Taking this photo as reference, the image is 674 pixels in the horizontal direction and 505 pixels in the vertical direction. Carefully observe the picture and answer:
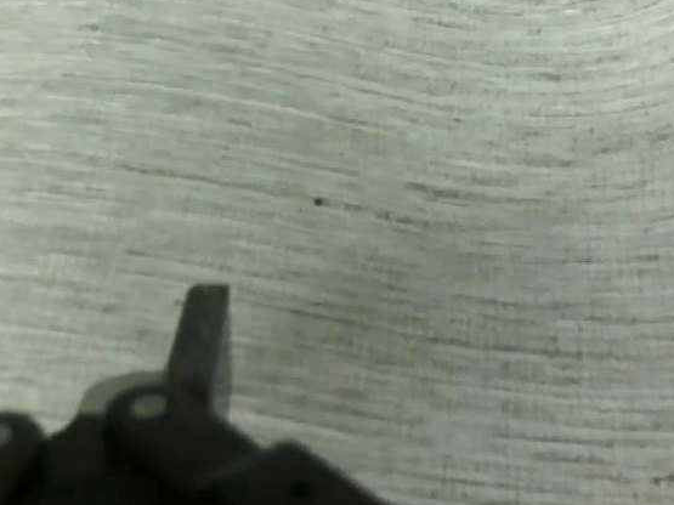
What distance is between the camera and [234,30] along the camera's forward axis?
19.6 centimetres

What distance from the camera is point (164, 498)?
104 millimetres

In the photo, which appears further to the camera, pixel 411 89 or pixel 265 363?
pixel 411 89

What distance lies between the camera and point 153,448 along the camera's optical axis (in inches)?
4.23

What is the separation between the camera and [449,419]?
0.566 ft

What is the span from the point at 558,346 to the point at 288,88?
7.8 centimetres

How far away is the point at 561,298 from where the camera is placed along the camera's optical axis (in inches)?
7.26

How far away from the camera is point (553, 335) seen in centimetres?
18.1

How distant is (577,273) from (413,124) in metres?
0.047

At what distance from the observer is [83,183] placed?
0.179 meters

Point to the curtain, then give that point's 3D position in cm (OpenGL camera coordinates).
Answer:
[362, 66], at (0.6, 4.2, -19.9)

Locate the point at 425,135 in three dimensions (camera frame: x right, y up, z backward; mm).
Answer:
(19, 26, -196)

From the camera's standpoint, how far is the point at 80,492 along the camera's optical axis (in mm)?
112

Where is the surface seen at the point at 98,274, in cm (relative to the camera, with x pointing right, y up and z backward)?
(-4.7, -0.4, -17.4)

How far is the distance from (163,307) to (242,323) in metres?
0.016

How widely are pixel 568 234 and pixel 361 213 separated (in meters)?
0.044
